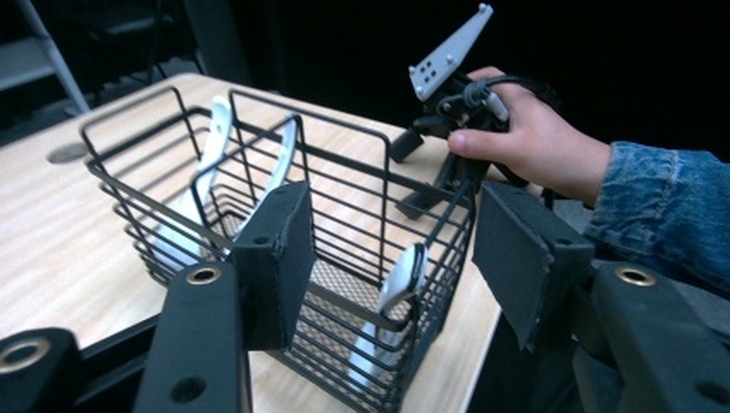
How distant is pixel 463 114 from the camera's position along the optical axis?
30.4 centimetres

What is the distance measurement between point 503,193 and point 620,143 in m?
0.248

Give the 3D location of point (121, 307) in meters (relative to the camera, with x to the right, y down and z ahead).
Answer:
(-0.189, 0.078, 0.287)

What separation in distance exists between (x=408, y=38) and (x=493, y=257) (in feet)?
3.497

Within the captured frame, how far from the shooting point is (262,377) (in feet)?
0.804

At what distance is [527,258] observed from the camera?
0.265 ft

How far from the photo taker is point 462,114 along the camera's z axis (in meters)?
0.304

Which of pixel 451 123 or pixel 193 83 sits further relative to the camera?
pixel 193 83

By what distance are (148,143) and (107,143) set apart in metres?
0.054

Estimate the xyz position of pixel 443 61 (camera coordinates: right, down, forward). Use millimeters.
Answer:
(63, -118, 303)

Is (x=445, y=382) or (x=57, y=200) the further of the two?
(x=57, y=200)

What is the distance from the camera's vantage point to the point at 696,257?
265mm

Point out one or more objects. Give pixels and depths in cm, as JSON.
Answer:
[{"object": "white utensil", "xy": [396, 281], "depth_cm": 11.9}]

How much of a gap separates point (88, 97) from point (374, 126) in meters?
2.241

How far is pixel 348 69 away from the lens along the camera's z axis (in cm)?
125.6

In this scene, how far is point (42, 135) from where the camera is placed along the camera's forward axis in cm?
48.9

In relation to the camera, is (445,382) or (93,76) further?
(93,76)

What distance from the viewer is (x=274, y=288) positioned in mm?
78
